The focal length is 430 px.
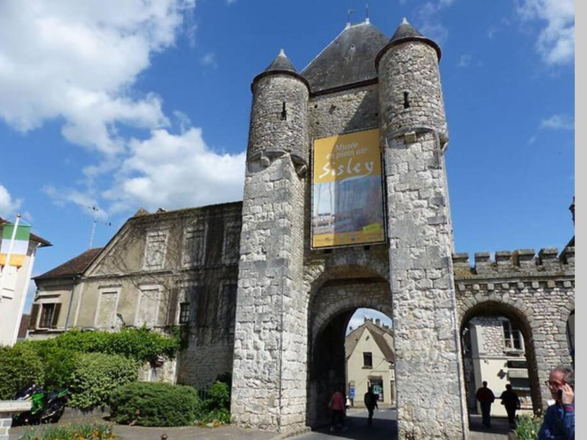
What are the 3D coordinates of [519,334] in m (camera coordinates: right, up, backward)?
(10.56, -5.37, -20.58)

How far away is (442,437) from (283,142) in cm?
848

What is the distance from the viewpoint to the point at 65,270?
1833 centimetres

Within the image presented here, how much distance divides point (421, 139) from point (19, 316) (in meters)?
12.6

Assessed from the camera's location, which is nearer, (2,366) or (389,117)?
(2,366)

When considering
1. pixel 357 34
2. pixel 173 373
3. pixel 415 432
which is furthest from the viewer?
pixel 357 34

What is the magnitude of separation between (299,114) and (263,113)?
1.12 m

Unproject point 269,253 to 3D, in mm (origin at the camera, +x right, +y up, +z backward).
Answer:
(-662, -903, -11666)

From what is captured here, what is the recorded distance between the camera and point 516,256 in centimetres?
1185

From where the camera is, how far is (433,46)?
1280 centimetres

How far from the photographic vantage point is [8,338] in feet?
40.1

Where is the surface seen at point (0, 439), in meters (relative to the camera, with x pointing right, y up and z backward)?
(-3.93, -2.95, -5.70)

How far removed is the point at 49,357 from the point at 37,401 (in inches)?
41.3

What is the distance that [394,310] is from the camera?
34.2 ft

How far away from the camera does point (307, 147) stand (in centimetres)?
1366

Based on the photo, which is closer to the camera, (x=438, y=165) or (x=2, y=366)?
(x=2, y=366)

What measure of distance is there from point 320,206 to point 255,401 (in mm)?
5635

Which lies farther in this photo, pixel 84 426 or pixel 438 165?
pixel 438 165

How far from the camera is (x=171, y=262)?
15726 mm

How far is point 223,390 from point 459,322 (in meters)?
6.49

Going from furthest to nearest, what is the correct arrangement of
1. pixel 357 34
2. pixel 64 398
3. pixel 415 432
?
pixel 357 34 > pixel 64 398 > pixel 415 432

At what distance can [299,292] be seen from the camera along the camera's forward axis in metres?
12.3

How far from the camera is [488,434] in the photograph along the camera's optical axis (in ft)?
35.6
